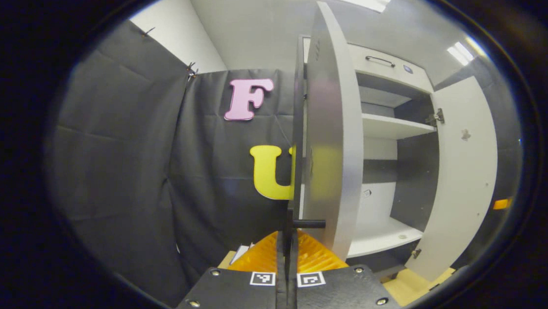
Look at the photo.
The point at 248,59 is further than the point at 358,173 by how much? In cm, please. 212
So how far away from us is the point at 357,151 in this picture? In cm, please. 10
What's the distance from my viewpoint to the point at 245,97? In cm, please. 92
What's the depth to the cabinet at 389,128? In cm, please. 41
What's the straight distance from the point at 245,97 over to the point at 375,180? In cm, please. 92
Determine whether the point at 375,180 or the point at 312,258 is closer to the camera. point at 312,258
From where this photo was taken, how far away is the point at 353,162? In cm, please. 10
